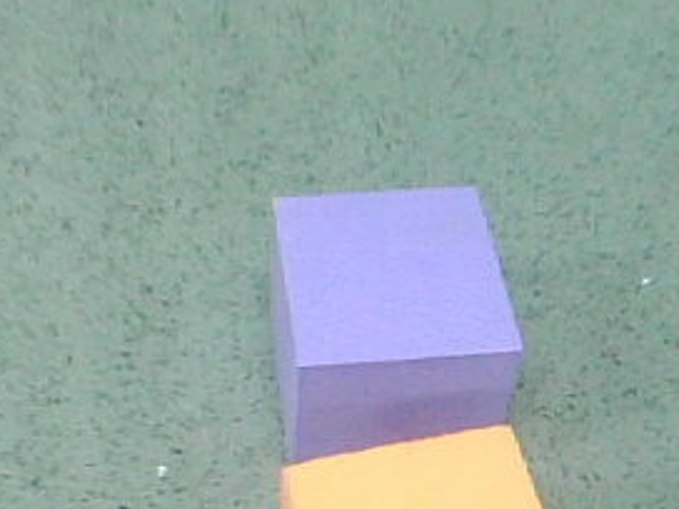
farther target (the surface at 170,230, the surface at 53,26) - The surface at 53,26
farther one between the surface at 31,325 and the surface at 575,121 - The surface at 575,121
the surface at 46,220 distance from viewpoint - 42.1 cm
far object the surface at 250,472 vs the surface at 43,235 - The surface at 43,235
